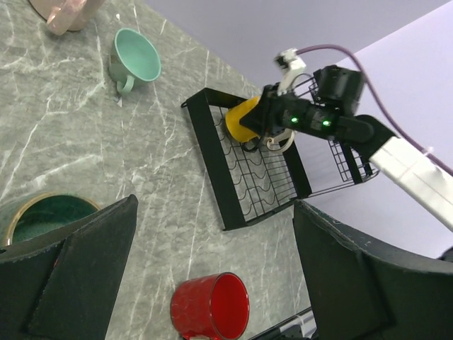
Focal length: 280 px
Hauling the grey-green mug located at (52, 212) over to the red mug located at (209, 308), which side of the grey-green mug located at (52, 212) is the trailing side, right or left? Left.
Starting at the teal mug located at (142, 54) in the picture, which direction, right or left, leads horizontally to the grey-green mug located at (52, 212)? Left.
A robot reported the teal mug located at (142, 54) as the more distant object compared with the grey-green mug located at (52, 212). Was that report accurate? Yes.
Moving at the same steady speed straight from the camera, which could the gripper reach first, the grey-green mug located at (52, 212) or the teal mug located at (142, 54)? The grey-green mug.
